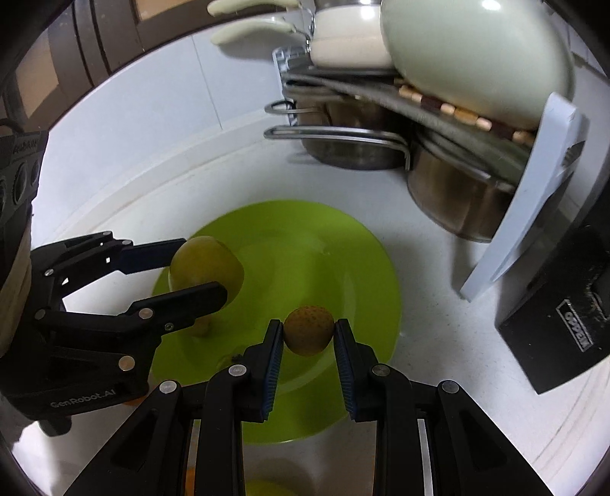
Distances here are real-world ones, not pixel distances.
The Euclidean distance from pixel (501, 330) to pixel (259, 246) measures 23.6cm.
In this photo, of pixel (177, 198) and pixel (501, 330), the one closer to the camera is pixel (501, 330).
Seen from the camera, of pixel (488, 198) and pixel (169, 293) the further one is pixel (488, 198).
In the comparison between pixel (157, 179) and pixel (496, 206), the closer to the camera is pixel (496, 206).
